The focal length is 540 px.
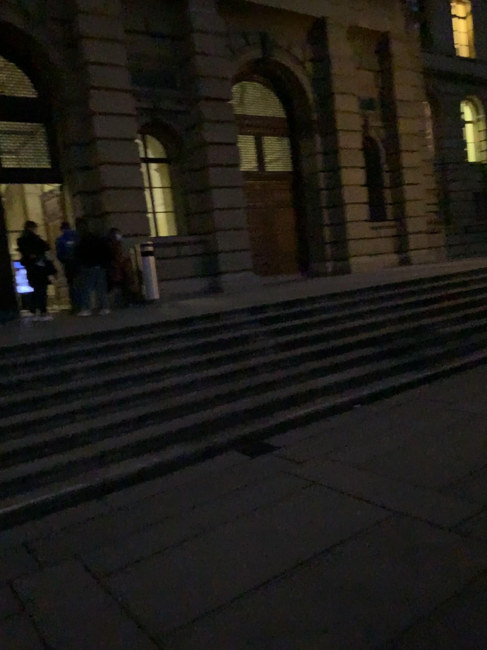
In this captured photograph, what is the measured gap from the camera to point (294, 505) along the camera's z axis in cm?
366

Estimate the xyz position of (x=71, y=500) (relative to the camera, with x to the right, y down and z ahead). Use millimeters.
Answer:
(-1312, 1395, 4145)

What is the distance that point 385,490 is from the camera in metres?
3.70

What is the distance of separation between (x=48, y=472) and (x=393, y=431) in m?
2.99

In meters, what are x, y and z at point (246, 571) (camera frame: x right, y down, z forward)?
(0.02, 1.36, 2.91)

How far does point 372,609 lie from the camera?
2467 millimetres

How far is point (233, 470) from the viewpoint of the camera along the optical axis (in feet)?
14.6

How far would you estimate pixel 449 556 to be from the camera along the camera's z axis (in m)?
2.81

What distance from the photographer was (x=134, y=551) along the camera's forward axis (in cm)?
327

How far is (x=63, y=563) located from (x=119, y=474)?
1.24 meters

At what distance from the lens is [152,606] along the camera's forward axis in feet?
8.83

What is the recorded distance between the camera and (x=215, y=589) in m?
2.78

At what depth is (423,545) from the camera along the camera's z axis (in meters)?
2.94

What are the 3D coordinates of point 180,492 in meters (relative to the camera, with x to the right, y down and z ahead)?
(-0.47, 1.32, 4.09)
